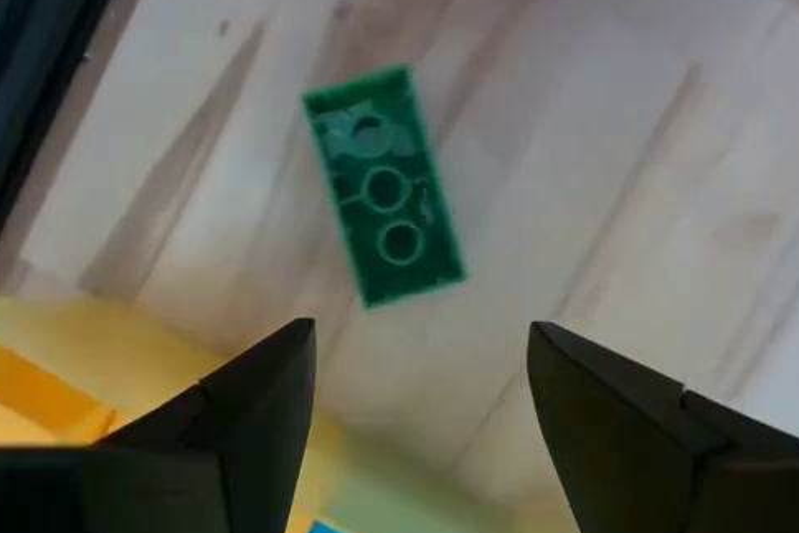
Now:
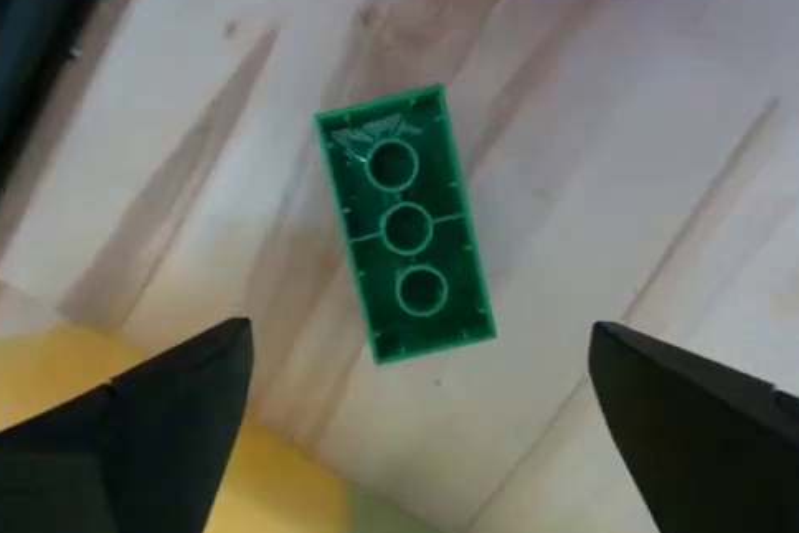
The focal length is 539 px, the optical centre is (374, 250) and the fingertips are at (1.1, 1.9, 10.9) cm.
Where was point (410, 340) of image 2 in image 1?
[392, 287]
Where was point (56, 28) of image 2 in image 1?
[71, 33]
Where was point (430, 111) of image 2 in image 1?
[399, 90]
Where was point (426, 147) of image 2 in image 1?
[398, 120]
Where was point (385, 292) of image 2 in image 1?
[370, 245]
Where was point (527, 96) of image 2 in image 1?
[485, 74]
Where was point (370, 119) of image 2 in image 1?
[348, 98]
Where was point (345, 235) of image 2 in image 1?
[333, 198]
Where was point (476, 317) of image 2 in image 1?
[449, 263]
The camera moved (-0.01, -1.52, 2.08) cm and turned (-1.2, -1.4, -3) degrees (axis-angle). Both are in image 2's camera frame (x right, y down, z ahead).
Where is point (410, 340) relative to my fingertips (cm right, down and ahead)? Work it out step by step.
Same point in image 1: (392, 287)
Lens distortion: small
Corrected for the turn = (392, 287) rotated by (1.2, 1.4, 3) degrees = (403, 277)
Parallax in y = 277 − 340 = -63 px
Pixels from centre = 277 − 250 = 27 px
Depth = (focal length × move down − pixels from centre × move ahead) / parallax = (539 × (-1.52) − 27 × 2.08) / (-63) = (-819.28 − 56.16) / (-63) = -875.44 / (-63) = 13.9 cm
Right of the camera = (x − centre x) × depth / focal length = (410 − 374) × 13.9 / 539 = 0.9 cm
Down from the camera = (y − centre y) × depth / focal length = (340 − 250) × 13.9 / 539 = 2.3 cm
Offset = (right, down, depth) − fingertips = (0.9, 2.3, 13.9) − (1.1, 1.9, 10.9) = (-0.2, 0.4, 3.0) cm
Would closing now pinch that exact spot? no
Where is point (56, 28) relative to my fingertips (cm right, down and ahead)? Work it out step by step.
Same point in image 1: (71, 33)
Lens distortion: small
Corrected for the turn = (71, 33) rotated by (1.2, 1.4, 3) degrees = (97, 7)
Parallax in x = 97 − 56 = 41 px
Pixels from centre = 97 − 374 = -277 px
Depth = (focal length × move right − pixels from centre × move ahead) / parallax = (539 × (-0.01) − (-277) × 2.08) / 41 = (-5.39 − (-576.16)) / 41 = 570.77 / 41 = 13.9 cm
Right of the camera = (x − centre x) × depth / focal length = (56 − 374) × 13.9 / 539 = -8.2 cm
Down from the camera = (y − centre y) × depth / focal length = (28 − 250) × 13.9 / 539 = -5.7 cm
Offset = (right, down, depth) − fingertips = (-8.2, -5.7, 13.9) − (1.1, 1.9, 10.9) = (-9.3, -7.6, 3.0) cm
Would closing now pinch that exact spot? no
